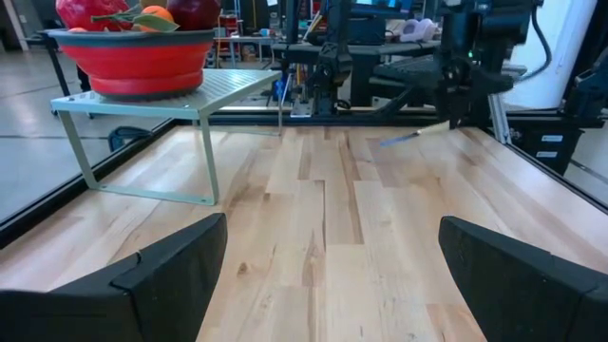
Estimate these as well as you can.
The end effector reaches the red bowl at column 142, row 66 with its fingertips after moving twenty-two centimetres to the left, five centimetres up and thirty-two centimetres forward.
